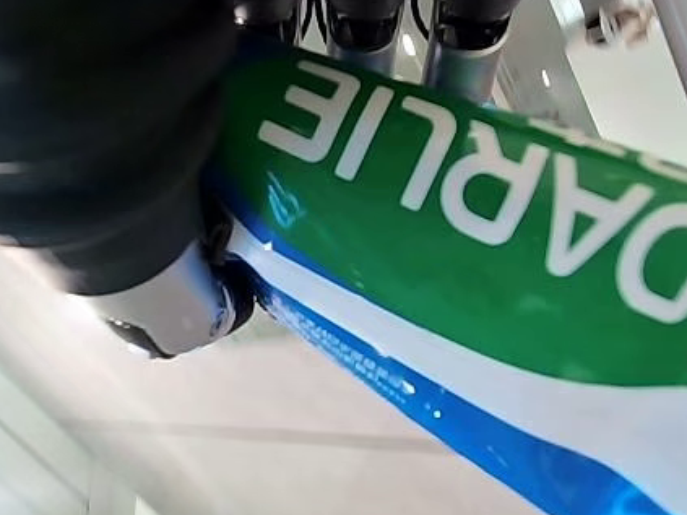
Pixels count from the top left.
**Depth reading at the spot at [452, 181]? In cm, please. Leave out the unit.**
8.1

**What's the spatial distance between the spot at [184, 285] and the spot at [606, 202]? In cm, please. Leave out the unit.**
6.7

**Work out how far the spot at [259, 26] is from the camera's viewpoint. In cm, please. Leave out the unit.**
10.2

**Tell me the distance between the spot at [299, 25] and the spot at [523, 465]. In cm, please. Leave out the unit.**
10.0

